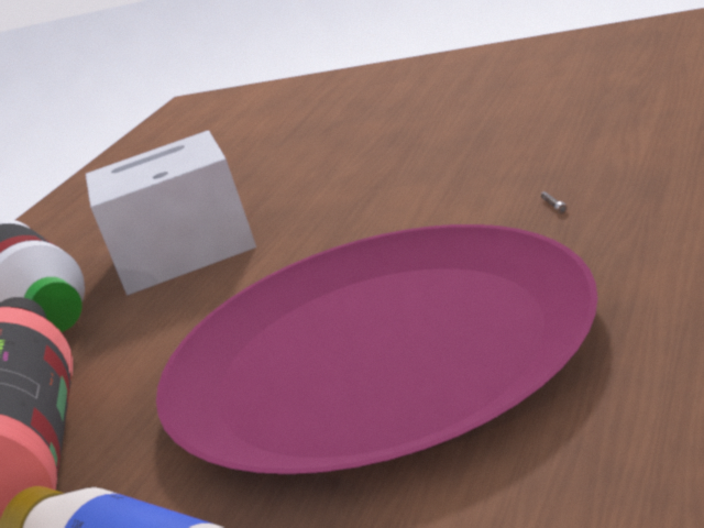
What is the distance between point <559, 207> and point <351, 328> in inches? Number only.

5.6

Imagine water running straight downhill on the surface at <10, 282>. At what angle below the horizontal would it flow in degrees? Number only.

49

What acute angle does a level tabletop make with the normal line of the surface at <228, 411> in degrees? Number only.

90

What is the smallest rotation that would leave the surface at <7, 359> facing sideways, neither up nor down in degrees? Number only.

57

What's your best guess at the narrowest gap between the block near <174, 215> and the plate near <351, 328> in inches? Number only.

3.2

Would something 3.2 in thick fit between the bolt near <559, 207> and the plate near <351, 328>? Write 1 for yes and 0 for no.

0

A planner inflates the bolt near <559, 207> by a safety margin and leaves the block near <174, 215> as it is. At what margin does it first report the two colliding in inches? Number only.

7.1

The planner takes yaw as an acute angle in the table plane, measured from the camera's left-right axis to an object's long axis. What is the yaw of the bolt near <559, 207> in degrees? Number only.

75

